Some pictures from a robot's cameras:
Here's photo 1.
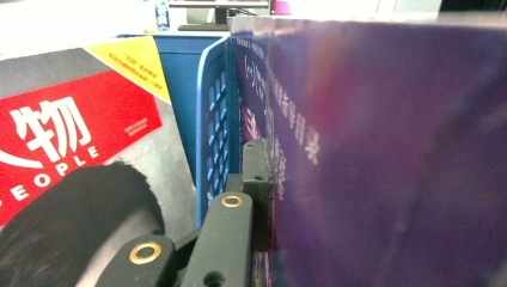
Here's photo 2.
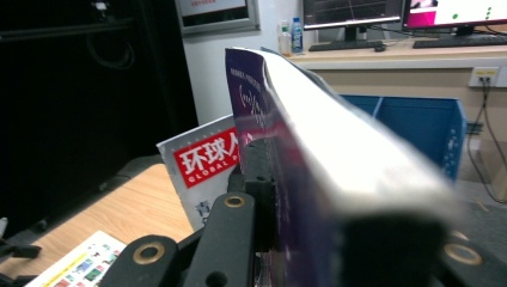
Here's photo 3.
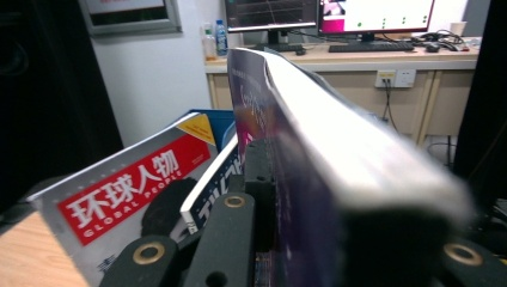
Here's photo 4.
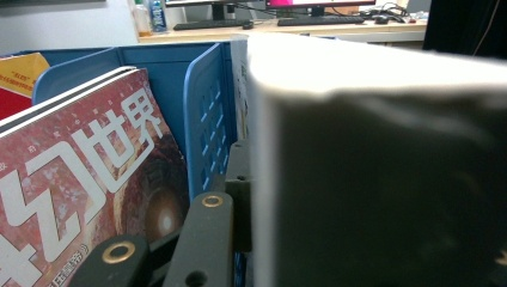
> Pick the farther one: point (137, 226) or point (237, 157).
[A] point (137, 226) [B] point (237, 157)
A
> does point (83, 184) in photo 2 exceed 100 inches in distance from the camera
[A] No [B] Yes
A
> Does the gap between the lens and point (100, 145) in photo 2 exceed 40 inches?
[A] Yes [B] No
A
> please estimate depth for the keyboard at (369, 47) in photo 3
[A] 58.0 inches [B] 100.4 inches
A
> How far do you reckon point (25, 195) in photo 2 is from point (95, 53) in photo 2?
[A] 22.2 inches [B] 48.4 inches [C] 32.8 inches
C
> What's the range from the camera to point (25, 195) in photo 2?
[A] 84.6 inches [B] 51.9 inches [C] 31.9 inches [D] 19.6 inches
B
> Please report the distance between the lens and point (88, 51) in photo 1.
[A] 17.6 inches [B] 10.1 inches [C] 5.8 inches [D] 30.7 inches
C
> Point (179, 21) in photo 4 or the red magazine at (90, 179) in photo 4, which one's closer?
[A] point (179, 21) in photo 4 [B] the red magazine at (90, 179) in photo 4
B
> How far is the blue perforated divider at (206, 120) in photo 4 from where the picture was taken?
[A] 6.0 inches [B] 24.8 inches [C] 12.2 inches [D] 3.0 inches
A
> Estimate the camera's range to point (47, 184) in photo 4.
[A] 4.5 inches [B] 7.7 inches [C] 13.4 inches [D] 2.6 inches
A
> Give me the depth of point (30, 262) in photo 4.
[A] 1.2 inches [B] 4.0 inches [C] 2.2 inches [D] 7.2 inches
B
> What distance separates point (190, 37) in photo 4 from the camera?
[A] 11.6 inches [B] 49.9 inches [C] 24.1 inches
B
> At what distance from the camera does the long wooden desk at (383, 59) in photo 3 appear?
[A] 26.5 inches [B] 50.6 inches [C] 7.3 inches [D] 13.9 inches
B
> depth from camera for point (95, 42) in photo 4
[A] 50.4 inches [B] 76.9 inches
A
